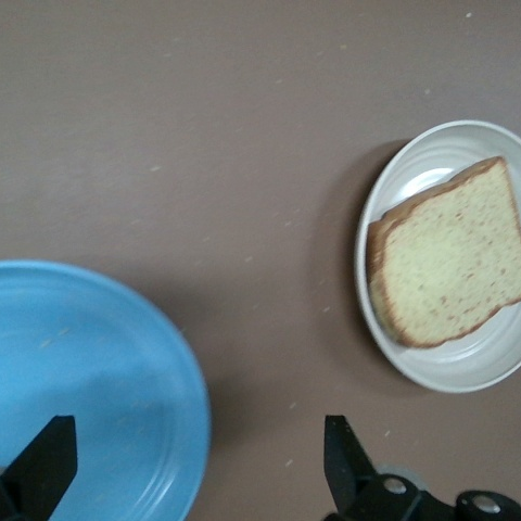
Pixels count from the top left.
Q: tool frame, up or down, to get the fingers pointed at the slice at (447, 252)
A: It's up.
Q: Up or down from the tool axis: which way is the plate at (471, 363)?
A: Move the gripper down.
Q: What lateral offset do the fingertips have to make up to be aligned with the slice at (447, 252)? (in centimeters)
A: It's 17 cm to the right.
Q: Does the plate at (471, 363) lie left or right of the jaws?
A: Right, I think.
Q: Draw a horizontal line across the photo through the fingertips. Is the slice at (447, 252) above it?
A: Yes.
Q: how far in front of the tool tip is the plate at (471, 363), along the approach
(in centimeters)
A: Estimated 16 cm.
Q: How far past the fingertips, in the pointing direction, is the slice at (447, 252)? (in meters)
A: Close to 0.15 m.
